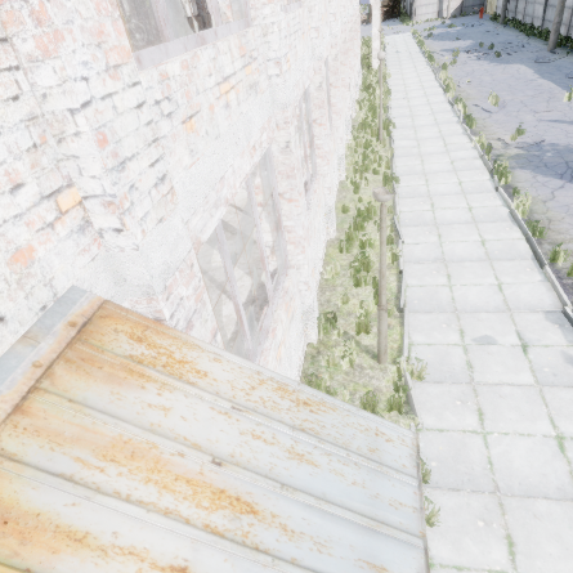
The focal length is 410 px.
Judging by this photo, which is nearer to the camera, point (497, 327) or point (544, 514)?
point (544, 514)

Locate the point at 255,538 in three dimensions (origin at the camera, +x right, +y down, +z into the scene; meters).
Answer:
(-0.12, 0.94, 1.45)

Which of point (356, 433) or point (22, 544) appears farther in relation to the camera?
point (356, 433)

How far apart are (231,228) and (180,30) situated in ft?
70.1

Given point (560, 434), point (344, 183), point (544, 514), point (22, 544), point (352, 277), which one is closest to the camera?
point (22, 544)

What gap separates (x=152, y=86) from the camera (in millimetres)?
2835

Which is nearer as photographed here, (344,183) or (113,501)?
(113,501)

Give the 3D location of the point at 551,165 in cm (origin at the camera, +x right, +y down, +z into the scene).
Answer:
(867, -388, 1413)

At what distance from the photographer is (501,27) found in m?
43.1

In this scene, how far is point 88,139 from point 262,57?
4.29m

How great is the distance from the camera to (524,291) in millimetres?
8839

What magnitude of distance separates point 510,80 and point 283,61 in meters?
24.2

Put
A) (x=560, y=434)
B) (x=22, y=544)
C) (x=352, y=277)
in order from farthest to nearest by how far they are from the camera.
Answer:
(x=352, y=277) > (x=560, y=434) > (x=22, y=544)

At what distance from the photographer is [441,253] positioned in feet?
34.5

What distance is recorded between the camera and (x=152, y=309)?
2.45 metres

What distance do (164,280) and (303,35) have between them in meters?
7.85

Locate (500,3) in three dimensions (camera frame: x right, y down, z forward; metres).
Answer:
(23.62, -31.09, 49.39)

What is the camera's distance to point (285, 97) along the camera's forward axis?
5.96 metres

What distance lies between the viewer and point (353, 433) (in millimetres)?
2010

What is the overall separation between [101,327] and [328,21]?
13800mm

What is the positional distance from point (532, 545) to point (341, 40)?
17878mm

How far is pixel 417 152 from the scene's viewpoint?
17053 mm

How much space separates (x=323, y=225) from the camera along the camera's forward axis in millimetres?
11274
